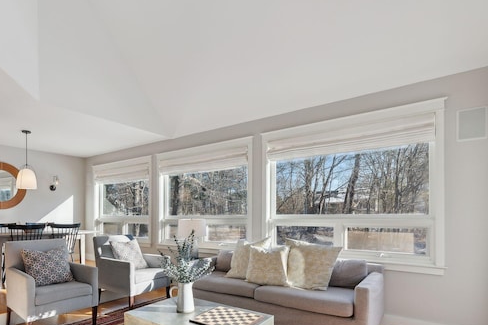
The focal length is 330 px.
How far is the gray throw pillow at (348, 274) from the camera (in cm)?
325.8
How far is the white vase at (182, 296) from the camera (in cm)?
258.0
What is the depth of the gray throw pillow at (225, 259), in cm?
413.3
